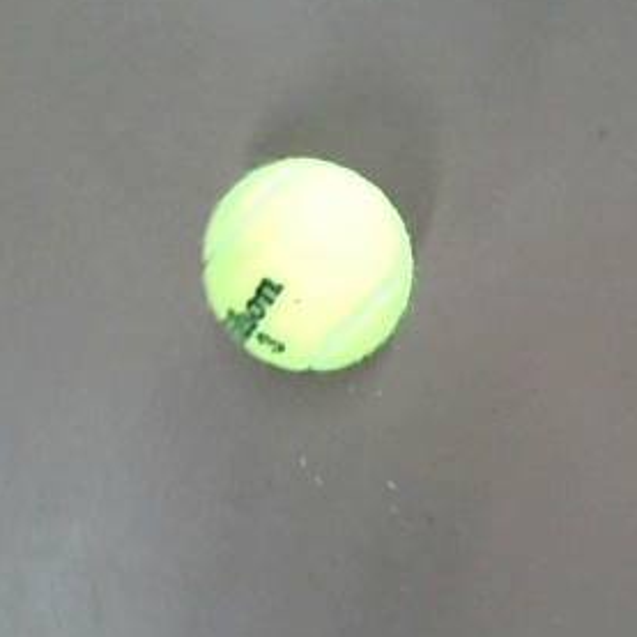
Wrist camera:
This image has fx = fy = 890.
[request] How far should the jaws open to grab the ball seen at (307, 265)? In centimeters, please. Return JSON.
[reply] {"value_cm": 6.7}
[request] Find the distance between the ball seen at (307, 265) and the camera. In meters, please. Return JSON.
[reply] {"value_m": 0.267}
